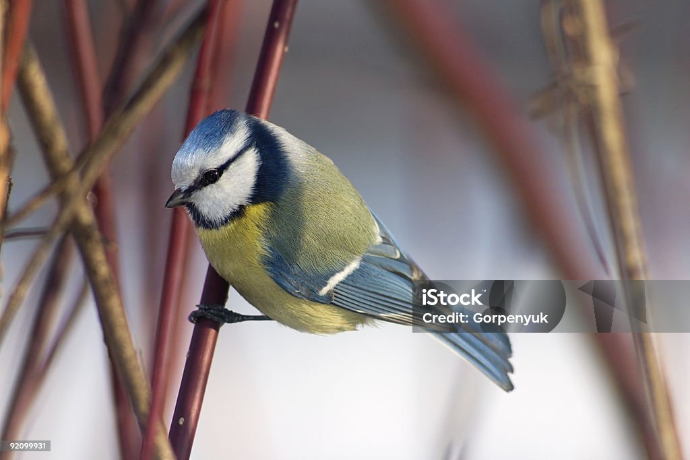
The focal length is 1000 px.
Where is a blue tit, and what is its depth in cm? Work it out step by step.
Position in the image: (304, 236)
Edge pixels: (182, 145), (511, 388)
Size in pixels = sqrt((511 - 182)^2 + (388 - 145)^2) = 409 px
Actual size ≈ 10.5 cm
Depth = focal length * actual size / size in pixels = 1000 * 10.5 / 409 = 25.7 cm
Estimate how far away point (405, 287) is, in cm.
27.1
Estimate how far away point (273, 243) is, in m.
0.256
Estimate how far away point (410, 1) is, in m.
0.187
